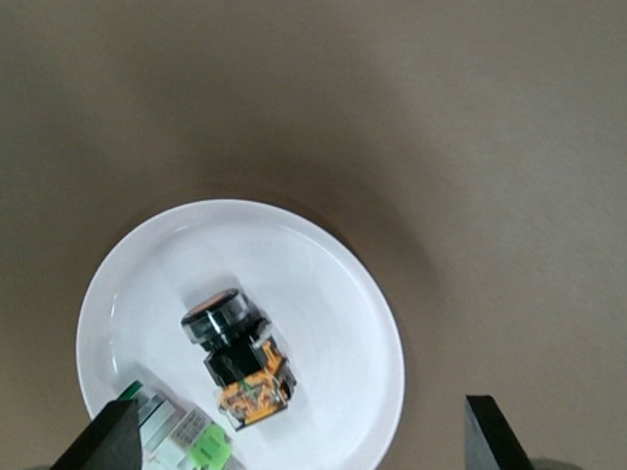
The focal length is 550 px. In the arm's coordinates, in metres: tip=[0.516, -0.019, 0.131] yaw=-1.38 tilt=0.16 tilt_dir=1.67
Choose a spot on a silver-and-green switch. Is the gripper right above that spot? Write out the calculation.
Silver-and-green switch: pixel (185, 455)
Spot straight below the gripper: (355, 293)
Error right in the image ~ -0.089 m
Error up in the image ~ -0.086 m
Image right, in the arm's axes = (cos(yaw), sin(yaw)) = (cos(-1.38), sin(-1.38)) = (0.190, -0.982)
Image up, in the arm's axes = (-sin(yaw), cos(yaw)) = (0.982, 0.190)
Move = error right * image right + error up * image up = -0.089 * (0.190, -0.982) + (-0.086) * (0.982, 0.190) = (-0.101, 0.071) m
New position = tip + move = (0.516, -0.019) + (-0.101, 0.071) = (0.415, 0.052) m
Distance to move = sqrt((-0.101)**2 + 0.071**2) = 0.123 m
Lined up (within 0.02 m)? 0.123 >= 0.02, so no
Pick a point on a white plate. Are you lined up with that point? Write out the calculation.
White plate: pixel (335, 302)
Spot straight below the gripper: (355, 293)
Error right in the image ~ -0.011 m
Error up in the image ~ -0.006 m
Image right, in the arm's axes = (cos(yaw), sin(yaw)) = (cos(-1.38), sin(-1.38)) = (0.190, -0.982)
Image up, in the arm's axes = (-sin(yaw), cos(yaw)) = (0.982, 0.190)
Move = error right * image right + error up * image up = -0.011 * (0.190, -0.982) + (-0.006) * (0.982, 0.190) = (-0.008, 0.010) m
New position = tip + move = (0.516, -0.019) + (-0.008, 0.010) = (0.508, -0.009) m
Distance to move = sqrt((-0.008)**2 + 0.010**2) = 0.013 m
Lined up (within 0.02 m)? 0.013 < 0.02, so yes
